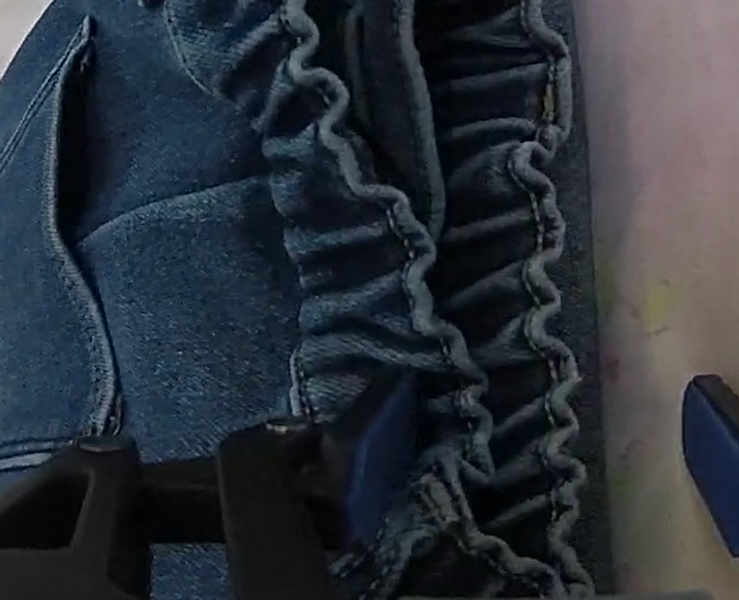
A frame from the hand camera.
[INFO] the spot at pixel (333,16) distance from lens: 5.4 inches
[INFO] sensor-to-spot at pixel (323,310) distance: 5.6 inches
[INFO] camera range to the spot at pixel (78,102): 8.6 inches
[INFO] larger camera distance the spot at pixel (442,107) or the spot at pixel (78,327): The spot at pixel (78,327)
[INFO] range the spot at pixel (78,102) to the spot at pixel (323,310): 4.7 inches
[INFO] the spot at pixel (628,550) camera range: 5.4 inches
